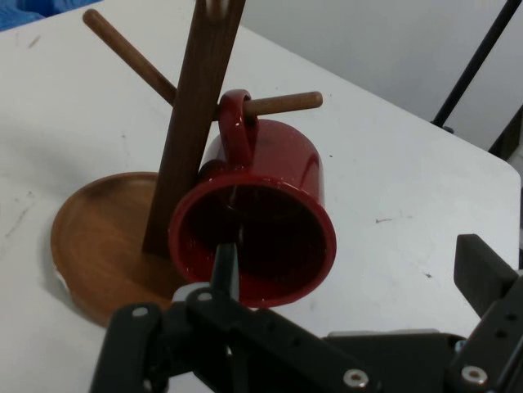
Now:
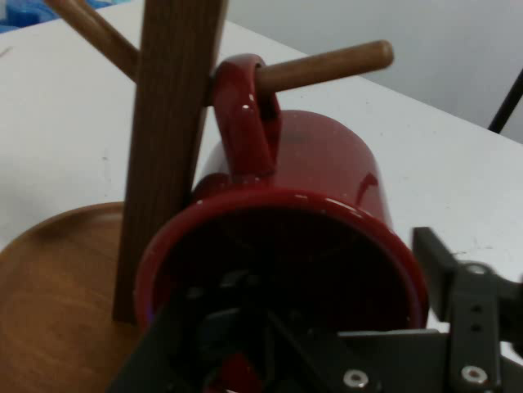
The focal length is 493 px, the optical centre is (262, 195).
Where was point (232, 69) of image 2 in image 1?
[230, 101]
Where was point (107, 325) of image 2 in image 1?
[138, 254]
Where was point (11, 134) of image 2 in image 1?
[52, 115]
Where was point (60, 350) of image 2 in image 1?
[110, 268]
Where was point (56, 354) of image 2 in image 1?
[107, 270]
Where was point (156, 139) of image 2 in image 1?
[182, 140]
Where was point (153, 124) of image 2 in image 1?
[181, 132]
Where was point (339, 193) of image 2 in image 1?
[287, 178]
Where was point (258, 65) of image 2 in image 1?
[246, 98]
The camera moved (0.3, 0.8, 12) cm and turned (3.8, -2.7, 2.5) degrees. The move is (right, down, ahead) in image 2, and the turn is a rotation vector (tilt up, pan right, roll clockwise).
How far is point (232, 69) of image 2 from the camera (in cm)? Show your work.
Same point in image 1: (230, 101)
Lens distortion: small
Corrected for the turn = (230, 101) rotated by (-3.8, 2.7, -2.5) degrees = (250, 136)
Parallax in y = 136 - 69 = 67 px
Pixels from centre = 136 - 195 = -59 px
Depth = (focal length * move down - pixels from centre * move ahead) / parallax = (493 * 0.8 - (-59) * 12) / 67 = (394.4 - (-708)) / 67 = 1102.4 / 67 = 16.5 cm
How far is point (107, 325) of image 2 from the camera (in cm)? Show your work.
Same point in image 1: (138, 254)
Lens distortion: small
Corrected for the turn = (138, 254) rotated by (-3.8, 2.7, -2.5) degrees = (165, 292)
Parallax in x = 165 - 107 = 58 px
Pixels from centre = 165 - 262 = -97 px
Depth = (focal length * move right - pixels from centre * move ahead) / parallax = (493 * 0.3 - (-97) * 12) / 58 = (147.9 - (-1164)) / 58 = 1311.9 / 58 = 22.6 cm
